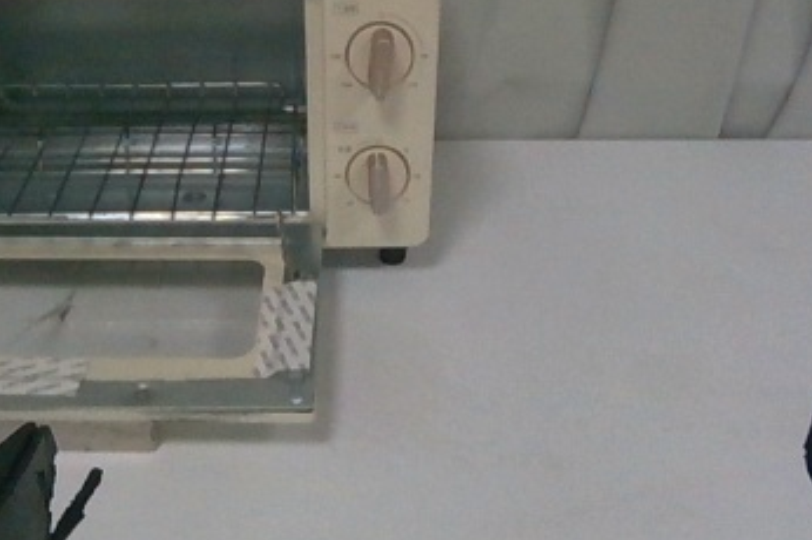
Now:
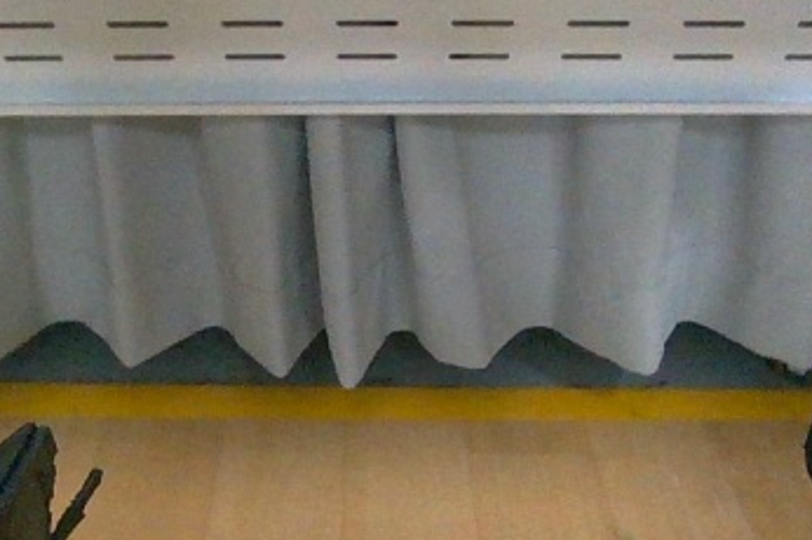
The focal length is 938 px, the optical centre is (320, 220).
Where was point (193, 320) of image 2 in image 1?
hidden
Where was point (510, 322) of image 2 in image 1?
hidden
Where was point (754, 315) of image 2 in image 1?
hidden
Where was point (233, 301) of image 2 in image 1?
hidden
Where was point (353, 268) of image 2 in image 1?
hidden
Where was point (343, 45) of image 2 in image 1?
hidden
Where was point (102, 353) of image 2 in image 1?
hidden
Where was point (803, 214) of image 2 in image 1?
out of view
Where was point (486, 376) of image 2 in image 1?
hidden
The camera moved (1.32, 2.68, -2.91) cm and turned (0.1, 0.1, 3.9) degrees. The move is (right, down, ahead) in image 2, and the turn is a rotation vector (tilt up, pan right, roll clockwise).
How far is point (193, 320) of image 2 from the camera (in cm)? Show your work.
Same point in image 1: hidden, so can't triangulate
Estimated depth ≈ 99.1 cm
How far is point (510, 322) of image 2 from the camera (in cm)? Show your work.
Same point in image 1: hidden, so can't triangulate
Estimated depth ≈ 95.0 cm
